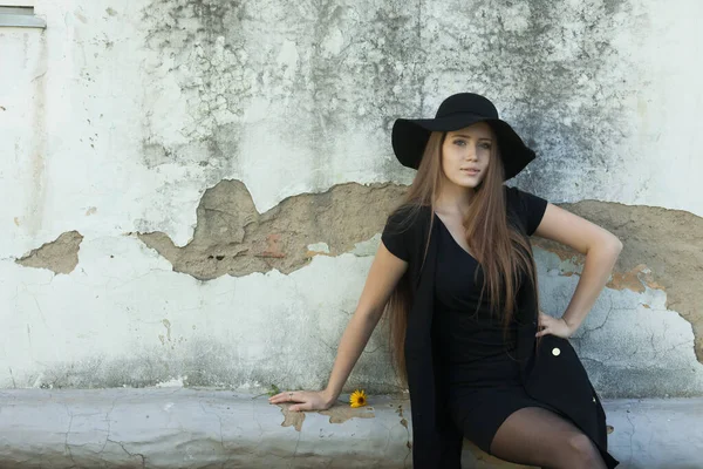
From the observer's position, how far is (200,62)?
3.62 m

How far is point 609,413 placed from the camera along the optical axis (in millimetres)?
3529

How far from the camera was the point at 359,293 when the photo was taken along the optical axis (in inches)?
146

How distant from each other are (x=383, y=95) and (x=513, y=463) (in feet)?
5.47

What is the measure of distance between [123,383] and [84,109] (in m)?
1.24

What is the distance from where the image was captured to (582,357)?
3742mm

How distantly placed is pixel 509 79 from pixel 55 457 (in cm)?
255

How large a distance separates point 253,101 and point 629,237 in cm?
180

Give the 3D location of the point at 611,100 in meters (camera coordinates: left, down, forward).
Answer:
(-1.16, -0.60, 3.66)

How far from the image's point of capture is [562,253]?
3.70m

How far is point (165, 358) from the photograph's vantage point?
3689mm

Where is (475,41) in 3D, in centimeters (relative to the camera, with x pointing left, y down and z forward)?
(-55, -86, 364)

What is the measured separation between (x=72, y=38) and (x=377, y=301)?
1.78 metres

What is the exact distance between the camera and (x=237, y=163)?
365cm

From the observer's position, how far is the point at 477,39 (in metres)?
3.64

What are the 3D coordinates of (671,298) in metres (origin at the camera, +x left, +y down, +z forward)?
(-1.45, 0.29, 3.70)

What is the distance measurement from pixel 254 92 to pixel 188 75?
0.30 meters

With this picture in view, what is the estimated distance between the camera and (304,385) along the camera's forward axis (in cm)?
375
